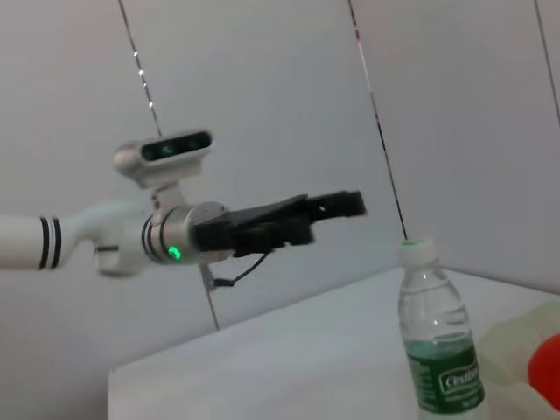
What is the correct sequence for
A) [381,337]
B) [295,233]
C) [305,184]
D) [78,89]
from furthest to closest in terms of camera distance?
[305,184]
[78,89]
[381,337]
[295,233]

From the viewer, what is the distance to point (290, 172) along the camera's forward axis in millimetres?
977

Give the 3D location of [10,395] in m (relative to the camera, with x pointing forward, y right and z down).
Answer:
(0.853, -0.441, 0.296)

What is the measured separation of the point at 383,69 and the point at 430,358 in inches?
24.96

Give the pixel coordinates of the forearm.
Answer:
(43, 241)

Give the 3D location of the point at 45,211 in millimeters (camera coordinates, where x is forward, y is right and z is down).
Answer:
(854, -384, 0)

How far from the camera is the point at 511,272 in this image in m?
0.811

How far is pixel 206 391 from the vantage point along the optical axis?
702mm

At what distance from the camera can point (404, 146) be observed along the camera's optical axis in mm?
969

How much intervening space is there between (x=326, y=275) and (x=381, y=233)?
138 millimetres

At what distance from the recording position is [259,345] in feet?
2.688

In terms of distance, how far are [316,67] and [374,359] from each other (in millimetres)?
548

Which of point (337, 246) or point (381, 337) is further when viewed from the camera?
point (337, 246)

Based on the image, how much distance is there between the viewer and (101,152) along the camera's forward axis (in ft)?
2.866

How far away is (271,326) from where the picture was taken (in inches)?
35.03

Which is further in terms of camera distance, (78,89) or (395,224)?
(395,224)

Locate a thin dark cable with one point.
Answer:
(251,269)

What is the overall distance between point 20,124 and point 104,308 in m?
0.322

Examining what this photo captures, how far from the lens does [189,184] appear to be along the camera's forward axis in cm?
92.4
